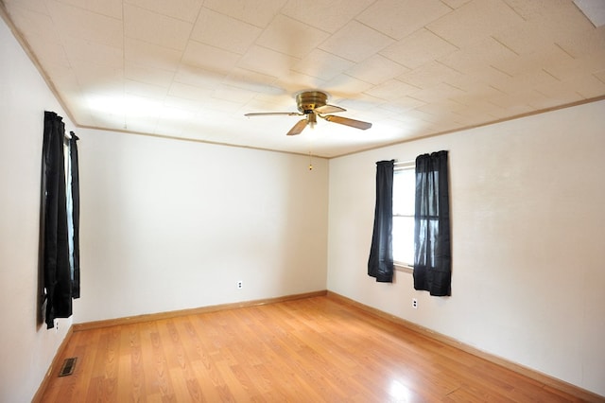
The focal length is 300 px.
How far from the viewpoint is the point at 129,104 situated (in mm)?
2832

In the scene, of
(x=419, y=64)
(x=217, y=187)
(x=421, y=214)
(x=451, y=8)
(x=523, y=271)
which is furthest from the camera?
(x=217, y=187)

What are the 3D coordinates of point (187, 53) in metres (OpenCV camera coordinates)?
(-0.71, -0.91, 1.85)

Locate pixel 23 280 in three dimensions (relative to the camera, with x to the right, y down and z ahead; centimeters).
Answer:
(-180, 51, 194)

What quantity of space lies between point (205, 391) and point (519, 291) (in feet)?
9.92

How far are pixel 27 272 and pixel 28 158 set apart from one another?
0.77 metres

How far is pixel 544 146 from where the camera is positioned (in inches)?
109

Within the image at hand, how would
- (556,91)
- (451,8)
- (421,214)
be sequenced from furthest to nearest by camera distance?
(421,214) → (556,91) → (451,8)

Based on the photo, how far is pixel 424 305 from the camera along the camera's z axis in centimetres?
377

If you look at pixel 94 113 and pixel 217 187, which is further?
pixel 217 187

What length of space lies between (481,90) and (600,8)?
3.18 feet

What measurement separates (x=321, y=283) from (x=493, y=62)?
4361 mm

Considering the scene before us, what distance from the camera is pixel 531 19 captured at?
1440mm

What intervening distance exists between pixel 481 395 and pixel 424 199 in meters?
2.06

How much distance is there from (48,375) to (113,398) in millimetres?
715

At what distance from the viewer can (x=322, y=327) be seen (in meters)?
3.94

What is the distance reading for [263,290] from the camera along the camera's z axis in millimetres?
4844

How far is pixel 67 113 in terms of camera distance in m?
3.07

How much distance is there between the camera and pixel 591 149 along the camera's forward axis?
2510 millimetres

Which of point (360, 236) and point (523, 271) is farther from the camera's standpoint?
point (360, 236)

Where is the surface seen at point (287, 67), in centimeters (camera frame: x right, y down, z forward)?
(-10, -89, 201)

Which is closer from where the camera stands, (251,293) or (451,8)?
(451,8)

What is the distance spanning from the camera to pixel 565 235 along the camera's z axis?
2631 mm
